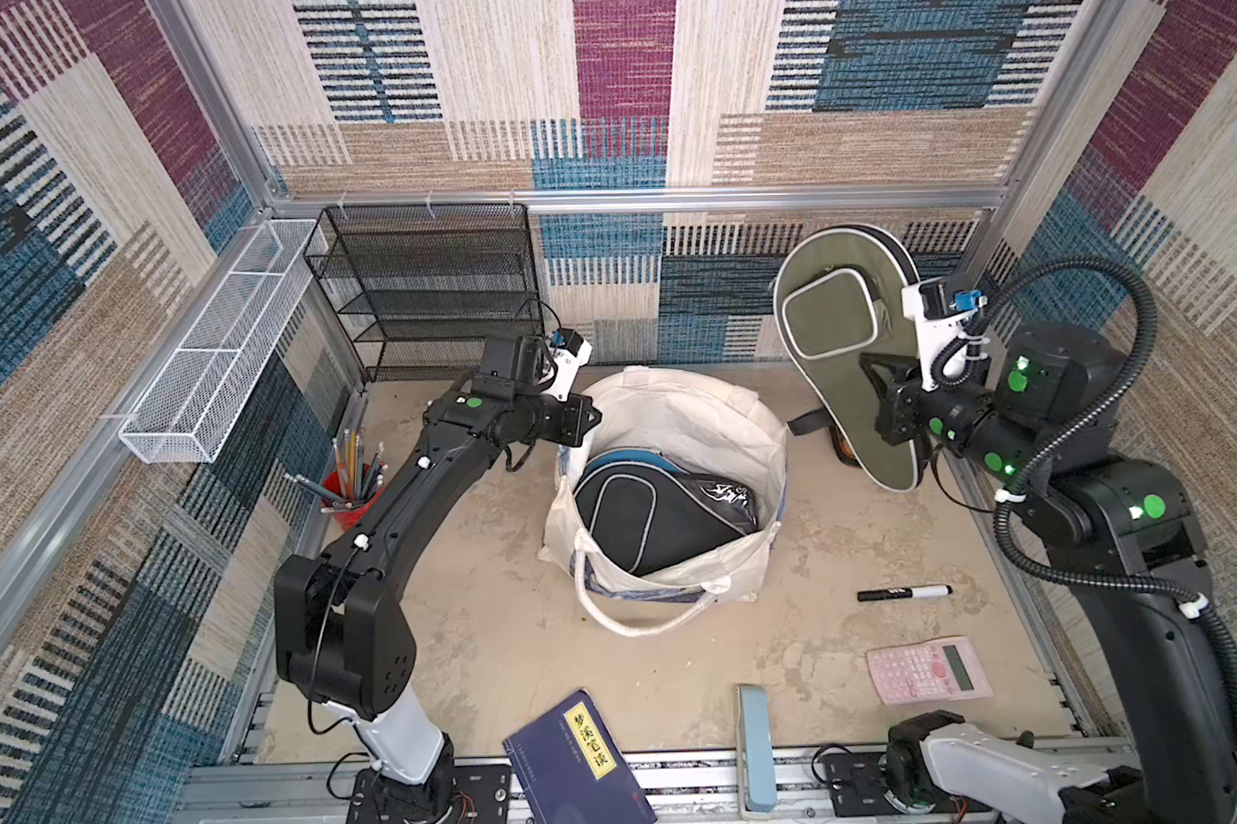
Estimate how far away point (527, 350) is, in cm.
67.3
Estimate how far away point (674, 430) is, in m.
0.926
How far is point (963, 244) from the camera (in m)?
1.061
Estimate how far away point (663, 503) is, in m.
0.876
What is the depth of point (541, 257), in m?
1.068
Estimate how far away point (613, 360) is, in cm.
125.2
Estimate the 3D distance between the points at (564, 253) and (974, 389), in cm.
74.7
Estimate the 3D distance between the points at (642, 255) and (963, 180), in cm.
54.0
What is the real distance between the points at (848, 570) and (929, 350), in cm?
55.2
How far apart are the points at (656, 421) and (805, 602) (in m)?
0.364
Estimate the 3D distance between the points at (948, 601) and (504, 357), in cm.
76.8
